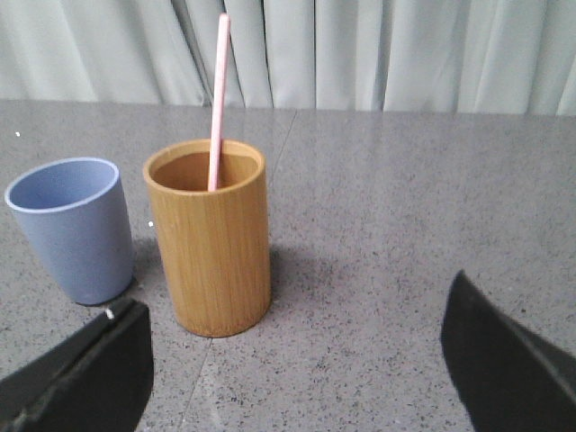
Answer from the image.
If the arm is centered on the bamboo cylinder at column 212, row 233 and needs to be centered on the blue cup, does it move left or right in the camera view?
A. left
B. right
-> A. left
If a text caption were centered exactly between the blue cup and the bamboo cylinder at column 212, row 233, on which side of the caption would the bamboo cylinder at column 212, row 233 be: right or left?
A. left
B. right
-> B. right
